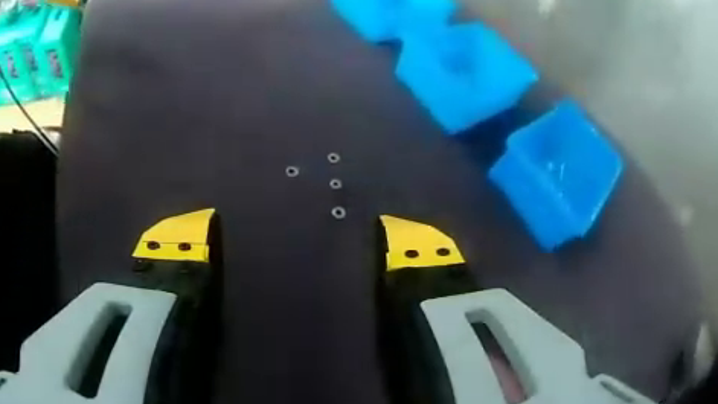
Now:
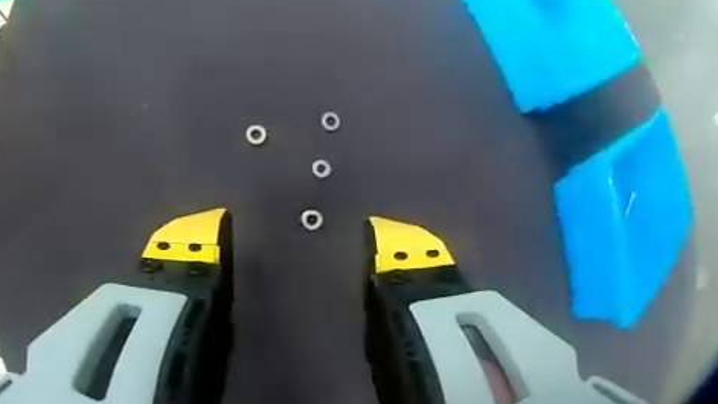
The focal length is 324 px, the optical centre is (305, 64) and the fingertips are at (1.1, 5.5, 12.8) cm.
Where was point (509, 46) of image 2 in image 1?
[433, 96]
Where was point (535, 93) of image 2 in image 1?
[457, 119]
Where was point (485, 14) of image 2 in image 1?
[414, 80]
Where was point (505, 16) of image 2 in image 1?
[426, 77]
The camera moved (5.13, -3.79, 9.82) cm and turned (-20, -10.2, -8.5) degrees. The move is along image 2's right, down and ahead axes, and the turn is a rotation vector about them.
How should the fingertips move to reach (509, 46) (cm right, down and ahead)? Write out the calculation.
Match in image 1: (433, 96)
Lens distortion: too large to triangulate
Depth by eye ≈ 18.7 cm
Right of the camera ≈ 13.8 cm
Down from the camera ≈ -1.2 cm
From the fingertips = (right, down, depth) - fingertips = (13.8, -1.2, 18.7) - (1.1, 5.5, 12.8) = (12.7, -6.7, 5.9) cm
Between the fingers? no
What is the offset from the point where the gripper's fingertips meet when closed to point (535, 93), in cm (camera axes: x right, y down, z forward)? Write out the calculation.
Match in image 1: (457, 119)
Lens distortion: too large to triangulate
Depth by eye ≈ 16.9 cm
Right of the camera ≈ 14.8 cm
Down from the camera ≈ 1.9 cm
From the fingertips = (right, down, depth) - fingertips = (14.8, 1.9, 16.9) - (1.1, 5.5, 12.8) = (13.7, -3.6, 4.1) cm
Between the fingers? no
